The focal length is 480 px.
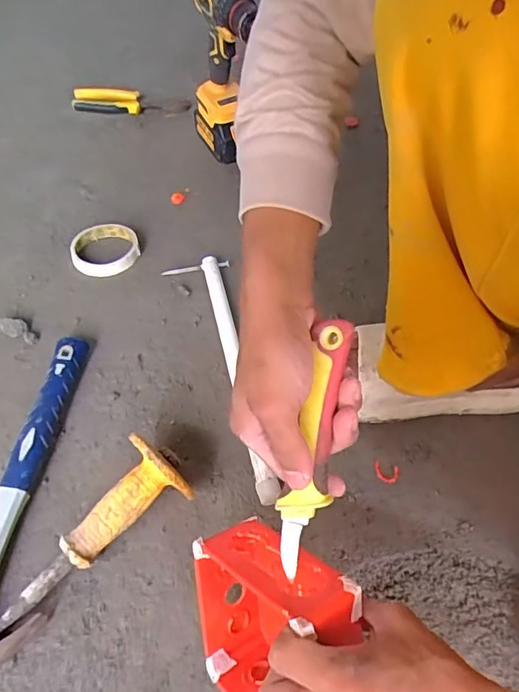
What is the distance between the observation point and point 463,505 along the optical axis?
1.609ft

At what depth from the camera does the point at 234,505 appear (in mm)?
499

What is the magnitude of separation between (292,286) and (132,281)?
410mm

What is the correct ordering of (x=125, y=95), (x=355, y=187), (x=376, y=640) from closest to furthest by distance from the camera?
(x=376, y=640) < (x=355, y=187) < (x=125, y=95)

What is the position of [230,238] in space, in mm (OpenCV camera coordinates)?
(-42, -156, 705)

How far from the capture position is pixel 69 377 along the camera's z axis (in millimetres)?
552

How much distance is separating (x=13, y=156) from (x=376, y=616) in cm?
87.0

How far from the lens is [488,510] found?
485 millimetres

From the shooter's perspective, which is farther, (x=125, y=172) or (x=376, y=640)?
(x=125, y=172)

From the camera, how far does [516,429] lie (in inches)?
20.96

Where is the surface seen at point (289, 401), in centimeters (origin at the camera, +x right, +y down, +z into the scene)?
(1.7, 3.2, 27.5)

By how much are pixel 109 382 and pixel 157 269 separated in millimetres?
186

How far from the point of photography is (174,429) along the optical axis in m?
0.544

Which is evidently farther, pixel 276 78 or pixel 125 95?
pixel 125 95

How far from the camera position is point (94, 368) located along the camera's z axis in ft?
1.913

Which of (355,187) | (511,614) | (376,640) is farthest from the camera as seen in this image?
(355,187)

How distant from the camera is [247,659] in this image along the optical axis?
1.329 feet

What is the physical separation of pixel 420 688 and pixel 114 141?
885mm

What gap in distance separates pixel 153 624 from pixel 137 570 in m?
0.049

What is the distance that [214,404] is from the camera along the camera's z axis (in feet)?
1.851

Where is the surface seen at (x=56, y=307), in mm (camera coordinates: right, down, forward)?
(-263, -49, 630)

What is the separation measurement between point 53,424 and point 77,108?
0.675 metres
